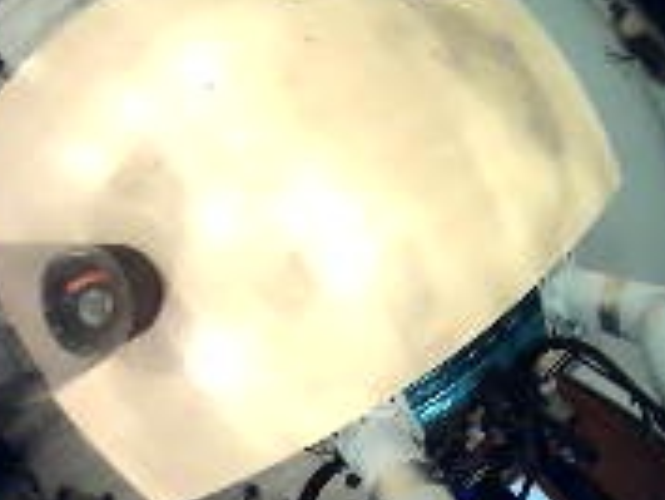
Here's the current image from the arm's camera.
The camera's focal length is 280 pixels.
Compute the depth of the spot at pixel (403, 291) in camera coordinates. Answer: Seen from the camera, the spot at pixel (403, 291) lies at a depth of 36.7 cm.
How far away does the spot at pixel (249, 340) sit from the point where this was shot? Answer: The spot at pixel (249, 340) lies at roughly 31.7 cm from the camera.
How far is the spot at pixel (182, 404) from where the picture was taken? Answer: The spot at pixel (182, 404) is at a depth of 29.1 cm.
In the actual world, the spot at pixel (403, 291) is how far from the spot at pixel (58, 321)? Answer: distance from the spot at pixel (403, 291) to the spot at pixel (58, 321) is roughly 36.1 cm
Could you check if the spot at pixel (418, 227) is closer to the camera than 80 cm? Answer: yep
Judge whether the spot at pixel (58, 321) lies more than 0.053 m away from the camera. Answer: yep
